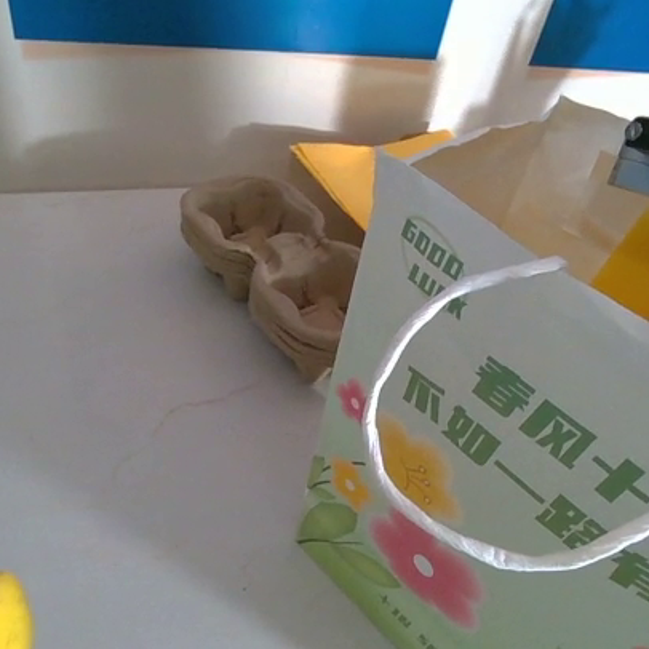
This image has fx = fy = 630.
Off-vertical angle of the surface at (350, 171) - 82 deg
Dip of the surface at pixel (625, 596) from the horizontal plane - 87 deg
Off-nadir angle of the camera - 49 deg
